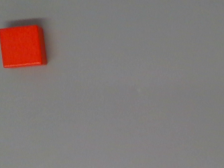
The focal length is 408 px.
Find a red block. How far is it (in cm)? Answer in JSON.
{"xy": [23, 46], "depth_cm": 46.5}
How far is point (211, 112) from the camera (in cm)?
48.4
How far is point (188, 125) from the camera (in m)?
0.486
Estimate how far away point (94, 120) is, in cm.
48.9
